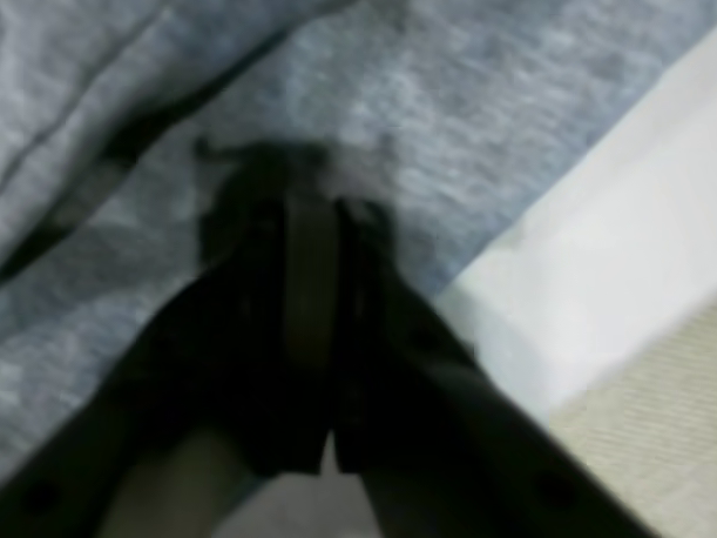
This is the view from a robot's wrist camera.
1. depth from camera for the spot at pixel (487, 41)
11.8 centimetres
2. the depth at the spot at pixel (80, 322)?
12.6 centimetres
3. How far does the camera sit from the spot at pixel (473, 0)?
11.5 centimetres
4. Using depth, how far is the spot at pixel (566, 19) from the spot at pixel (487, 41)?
1.5 centimetres
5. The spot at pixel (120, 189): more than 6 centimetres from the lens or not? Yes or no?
yes
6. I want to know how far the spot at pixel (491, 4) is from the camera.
11.6 centimetres
